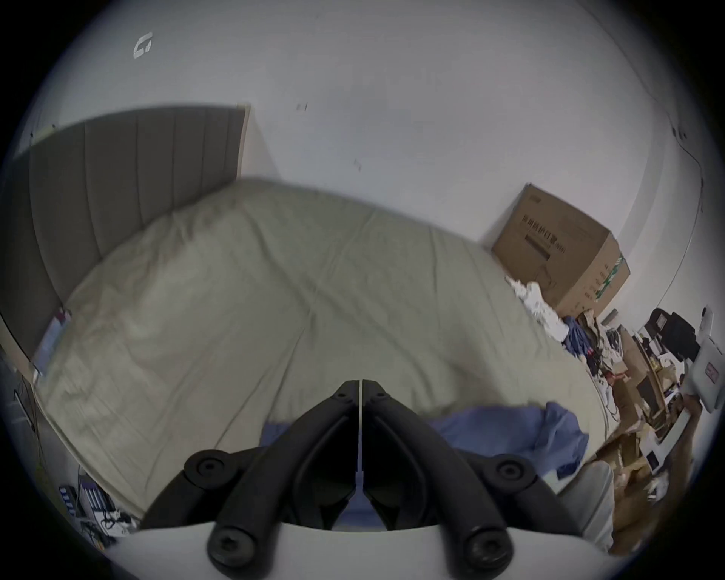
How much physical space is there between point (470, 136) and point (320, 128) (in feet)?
2.36

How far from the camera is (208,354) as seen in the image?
9.47 inches

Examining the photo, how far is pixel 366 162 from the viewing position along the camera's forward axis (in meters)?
0.90

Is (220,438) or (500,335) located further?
(500,335)

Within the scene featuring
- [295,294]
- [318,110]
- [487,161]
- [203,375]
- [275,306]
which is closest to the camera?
[203,375]

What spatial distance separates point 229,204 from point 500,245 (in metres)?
1.38

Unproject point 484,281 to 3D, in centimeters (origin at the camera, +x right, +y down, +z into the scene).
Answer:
(46.5, -3.8, 73.4)

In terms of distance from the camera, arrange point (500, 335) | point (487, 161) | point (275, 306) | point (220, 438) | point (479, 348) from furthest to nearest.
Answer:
point (487, 161) > point (500, 335) > point (479, 348) > point (275, 306) > point (220, 438)

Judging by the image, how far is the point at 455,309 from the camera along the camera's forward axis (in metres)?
0.51

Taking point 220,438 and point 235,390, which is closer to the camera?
point 220,438

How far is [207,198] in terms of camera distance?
1.952ft

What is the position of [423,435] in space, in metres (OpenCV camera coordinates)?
(0.021, 0.049, 0.061)

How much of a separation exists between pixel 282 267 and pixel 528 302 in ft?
3.00

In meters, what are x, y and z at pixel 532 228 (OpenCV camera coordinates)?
(0.894, -0.331, 0.870)

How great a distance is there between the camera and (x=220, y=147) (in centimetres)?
61.0

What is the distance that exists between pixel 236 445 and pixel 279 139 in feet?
3.69

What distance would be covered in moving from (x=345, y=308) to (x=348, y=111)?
908 millimetres

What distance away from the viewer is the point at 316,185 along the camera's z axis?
0.97m

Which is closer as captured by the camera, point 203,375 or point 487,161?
point 203,375

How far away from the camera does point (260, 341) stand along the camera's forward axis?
0.29 metres

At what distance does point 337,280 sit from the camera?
451 mm

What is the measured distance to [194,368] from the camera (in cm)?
21.7

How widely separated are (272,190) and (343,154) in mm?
374
